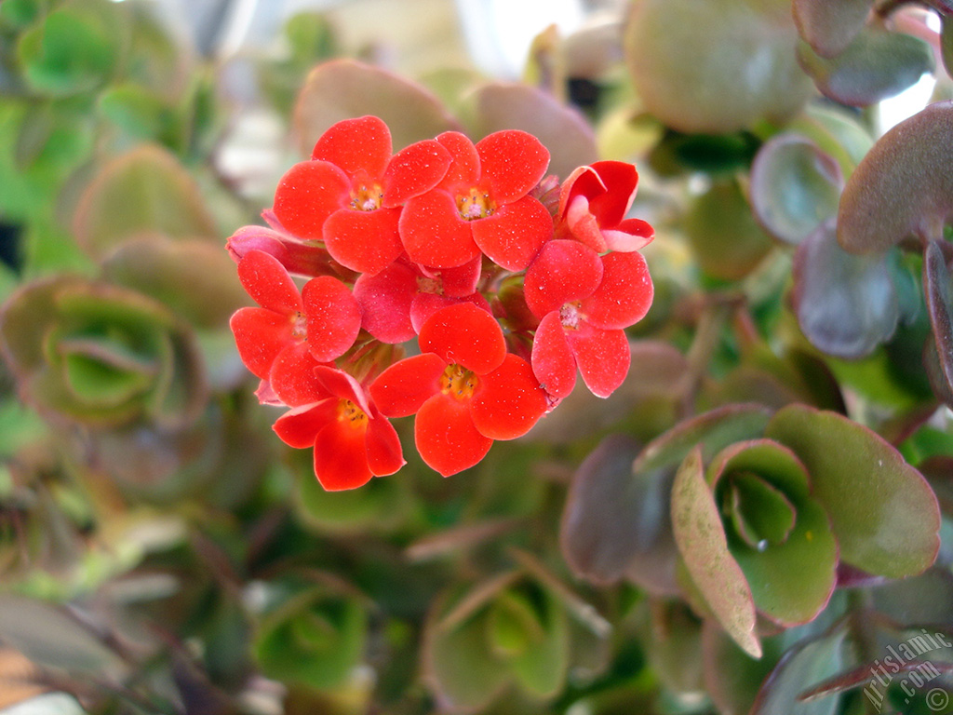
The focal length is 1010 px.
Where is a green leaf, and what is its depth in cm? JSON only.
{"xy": [712, 554], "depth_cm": 12.0}
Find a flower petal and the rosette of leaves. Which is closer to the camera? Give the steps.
Flower petal: pixel (329, 317), depth ≈ 10.6 cm
Rosette of leaves: pixel (754, 513), depth ≈ 13.9 cm
Depths: 10.6 < 13.9
Closer to the camera: flower petal
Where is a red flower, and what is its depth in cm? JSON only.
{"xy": [356, 191], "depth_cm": 11.8}
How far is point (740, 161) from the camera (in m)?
0.17
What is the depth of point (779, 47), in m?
0.15
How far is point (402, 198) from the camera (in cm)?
10.8
